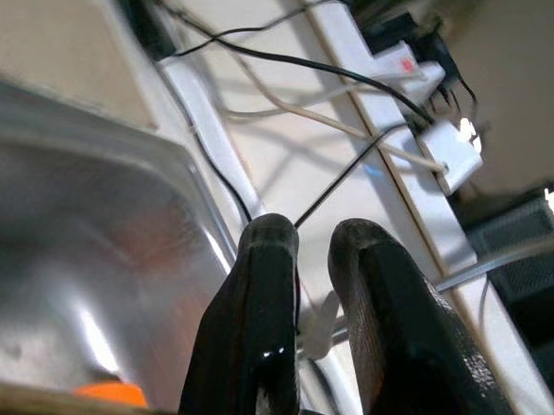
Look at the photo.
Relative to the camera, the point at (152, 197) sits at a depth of 34.0 centimetres.
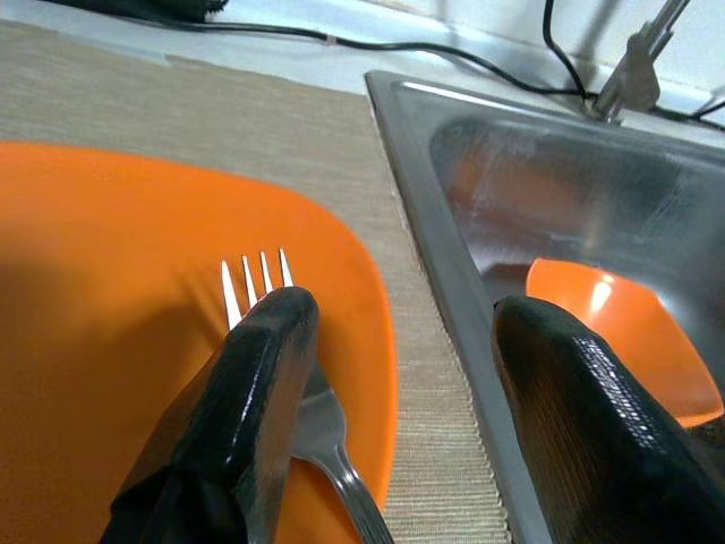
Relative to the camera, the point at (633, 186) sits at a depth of 48.6 centimetres.
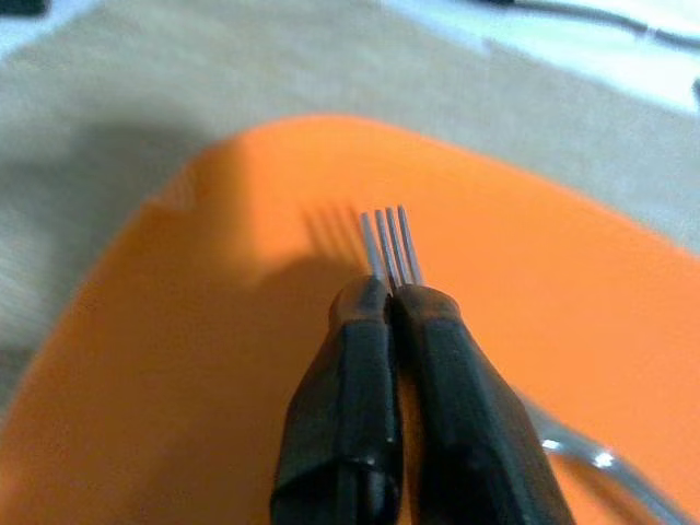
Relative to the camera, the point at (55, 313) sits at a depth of 11.0 centimetres.
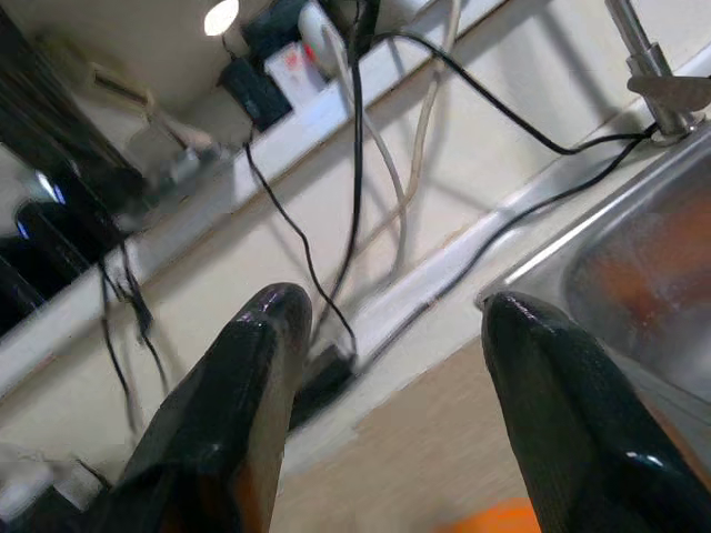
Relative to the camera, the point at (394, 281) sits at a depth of 50.4 centimetres.
